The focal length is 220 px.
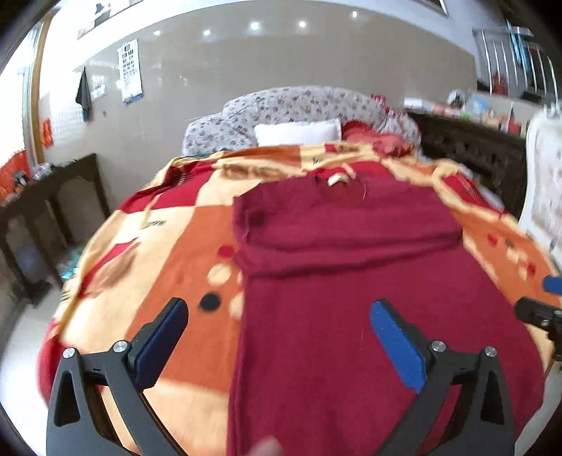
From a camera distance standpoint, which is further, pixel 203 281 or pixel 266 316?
pixel 203 281

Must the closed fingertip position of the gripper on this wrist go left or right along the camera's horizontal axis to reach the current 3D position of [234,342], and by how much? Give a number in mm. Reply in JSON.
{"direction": "left", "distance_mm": 46}

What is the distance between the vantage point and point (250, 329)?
20.2cm

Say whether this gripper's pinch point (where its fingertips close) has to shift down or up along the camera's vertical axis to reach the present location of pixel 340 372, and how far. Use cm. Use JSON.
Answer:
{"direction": "down", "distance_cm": 8.5}

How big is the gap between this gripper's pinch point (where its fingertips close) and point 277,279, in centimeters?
13.4

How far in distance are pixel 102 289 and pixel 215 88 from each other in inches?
52.98

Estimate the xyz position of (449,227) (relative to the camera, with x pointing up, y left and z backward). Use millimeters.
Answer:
(15, -287, -282)

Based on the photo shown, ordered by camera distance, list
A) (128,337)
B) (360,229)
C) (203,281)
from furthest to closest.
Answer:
(360,229) > (203,281) > (128,337)

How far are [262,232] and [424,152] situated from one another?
1460mm

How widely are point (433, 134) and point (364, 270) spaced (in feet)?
4.56

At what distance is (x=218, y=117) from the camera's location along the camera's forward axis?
0.99m

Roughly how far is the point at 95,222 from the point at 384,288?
2.18 meters

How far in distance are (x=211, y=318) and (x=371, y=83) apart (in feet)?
5.40

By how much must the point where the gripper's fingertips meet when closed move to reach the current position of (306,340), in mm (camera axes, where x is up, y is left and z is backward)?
(-65, -26, -59)

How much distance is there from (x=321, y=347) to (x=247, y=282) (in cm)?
12.1

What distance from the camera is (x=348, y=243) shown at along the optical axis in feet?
1.00

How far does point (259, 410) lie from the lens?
132mm

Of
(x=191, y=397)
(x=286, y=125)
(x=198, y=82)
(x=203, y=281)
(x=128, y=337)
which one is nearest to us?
(x=191, y=397)

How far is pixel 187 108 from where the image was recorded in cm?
113.5

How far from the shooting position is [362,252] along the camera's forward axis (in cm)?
28.4

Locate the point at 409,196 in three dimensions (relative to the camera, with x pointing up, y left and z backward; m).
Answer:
(0.077, -0.251, -0.363)

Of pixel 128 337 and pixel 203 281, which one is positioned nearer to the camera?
pixel 128 337

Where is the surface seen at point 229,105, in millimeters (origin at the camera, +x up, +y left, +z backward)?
(701, 268, -978)

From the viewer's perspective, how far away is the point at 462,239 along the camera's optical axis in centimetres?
27.3

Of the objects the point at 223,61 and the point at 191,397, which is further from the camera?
the point at 223,61

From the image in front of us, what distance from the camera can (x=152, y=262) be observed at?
288mm

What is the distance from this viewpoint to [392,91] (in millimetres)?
1165
